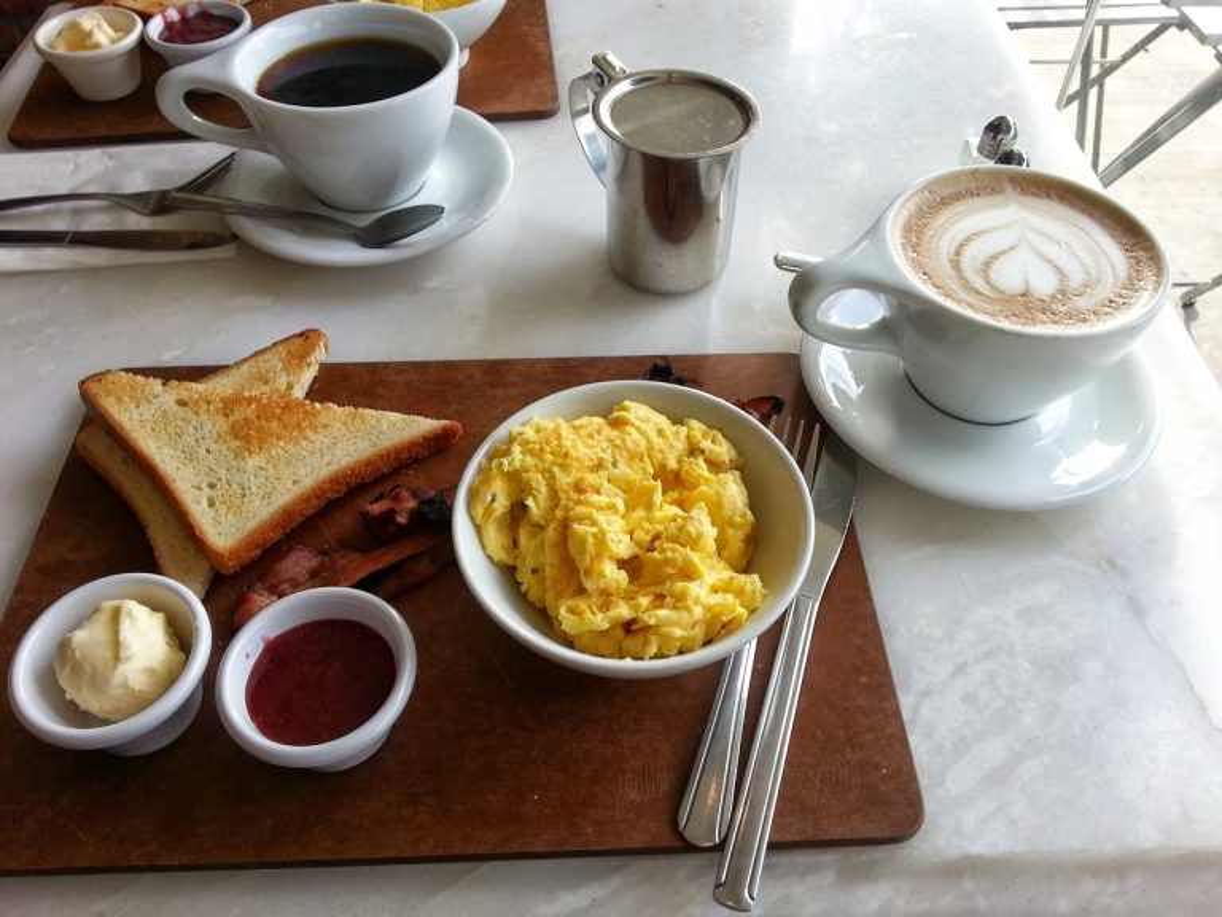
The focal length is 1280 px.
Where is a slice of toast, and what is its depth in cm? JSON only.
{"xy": [253, 454], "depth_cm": 51.9}
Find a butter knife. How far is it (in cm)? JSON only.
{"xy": [785, 686], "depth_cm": 44.9}
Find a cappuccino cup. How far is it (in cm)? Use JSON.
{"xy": [993, 287], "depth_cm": 49.5}
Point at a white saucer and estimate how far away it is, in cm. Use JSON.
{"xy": [977, 451], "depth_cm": 51.0}
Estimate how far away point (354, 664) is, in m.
0.438
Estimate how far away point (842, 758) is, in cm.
43.7
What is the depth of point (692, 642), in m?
0.427
